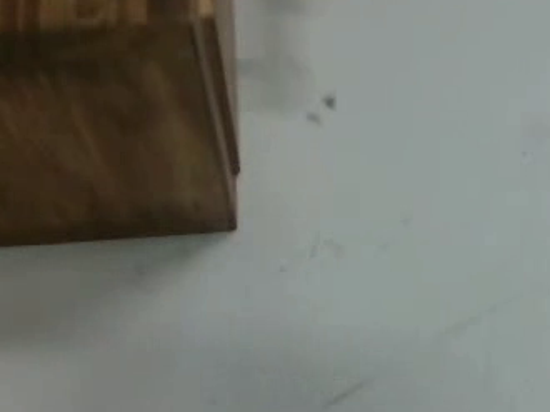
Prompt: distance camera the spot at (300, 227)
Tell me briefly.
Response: It's roughly 447 mm from the lens.

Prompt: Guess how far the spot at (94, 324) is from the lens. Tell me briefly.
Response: About 431 mm from the camera.

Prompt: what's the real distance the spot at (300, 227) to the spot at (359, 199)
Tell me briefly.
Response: roughly 30 mm

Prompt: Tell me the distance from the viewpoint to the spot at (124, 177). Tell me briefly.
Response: Around 406 mm.

